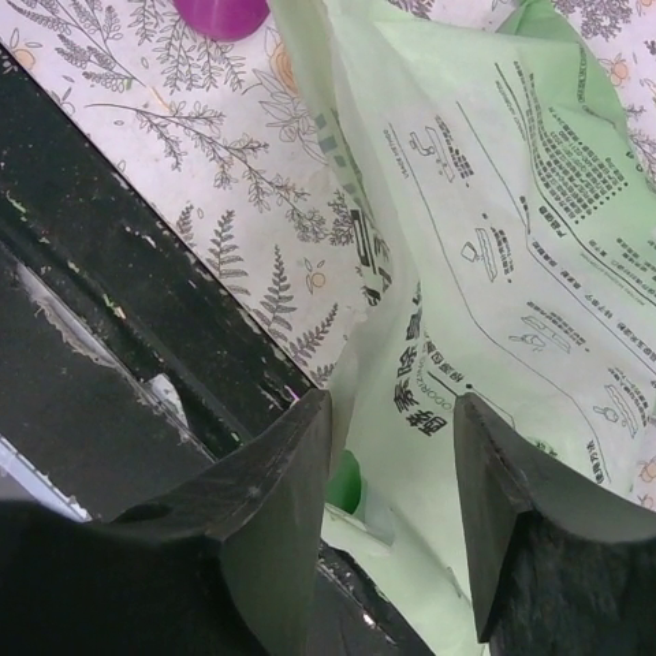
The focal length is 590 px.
- Quick check: fingertips to the light green bag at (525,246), along the approach axis, how far (inches)? No need to be exact.
- 4 inches
- Relative to the hand, does the light green bag fall on the left or right?
- right
